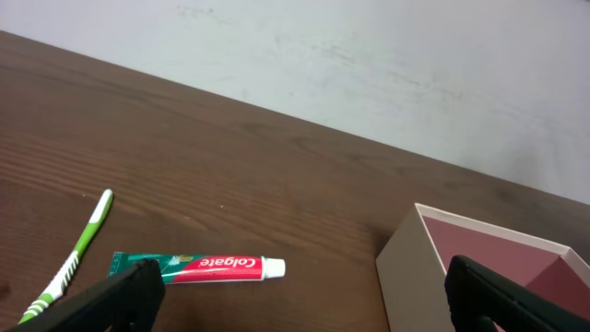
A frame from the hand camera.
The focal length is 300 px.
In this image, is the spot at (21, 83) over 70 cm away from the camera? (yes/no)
No.
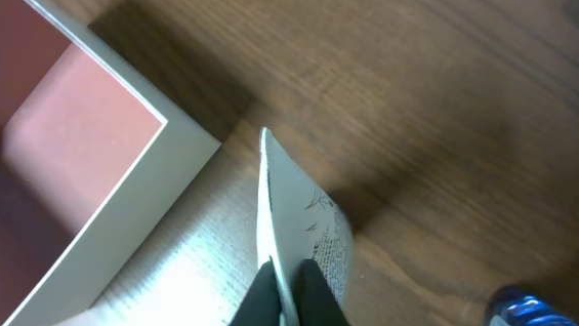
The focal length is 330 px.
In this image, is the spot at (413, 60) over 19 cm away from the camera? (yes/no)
Yes.
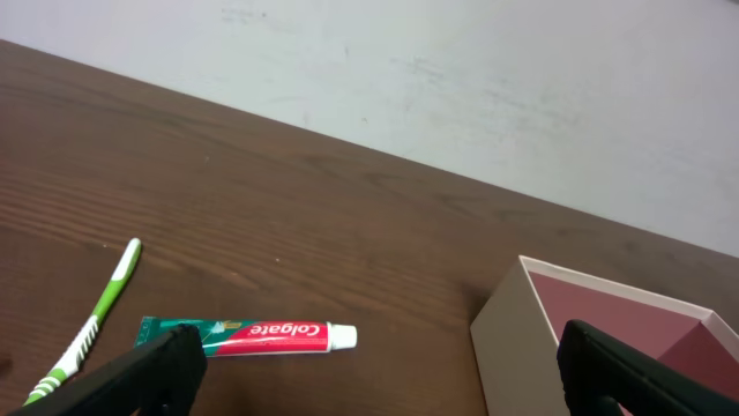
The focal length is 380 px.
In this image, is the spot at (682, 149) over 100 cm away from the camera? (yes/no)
No.
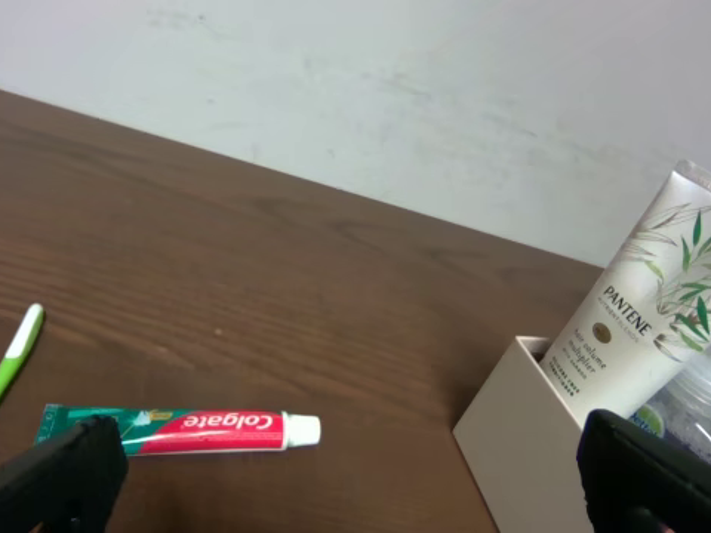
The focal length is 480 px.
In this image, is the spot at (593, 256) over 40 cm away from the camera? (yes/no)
Yes.
